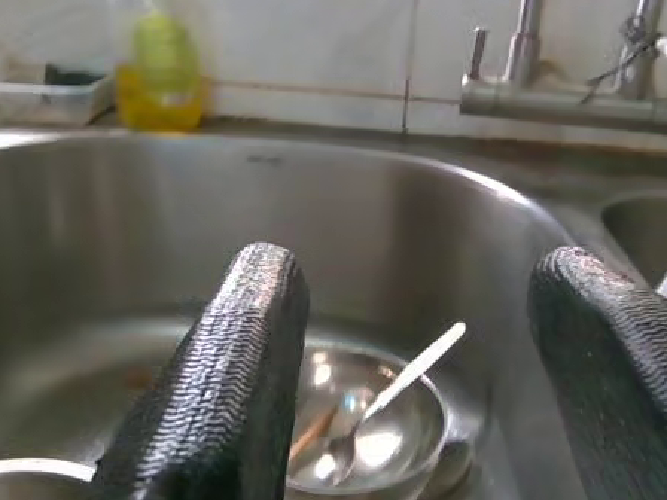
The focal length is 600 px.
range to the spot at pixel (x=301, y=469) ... 0.410 metres
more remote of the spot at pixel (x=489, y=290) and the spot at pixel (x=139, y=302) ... The spot at pixel (x=139, y=302)
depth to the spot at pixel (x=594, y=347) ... 0.077 metres
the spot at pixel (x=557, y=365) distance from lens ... 0.092 metres
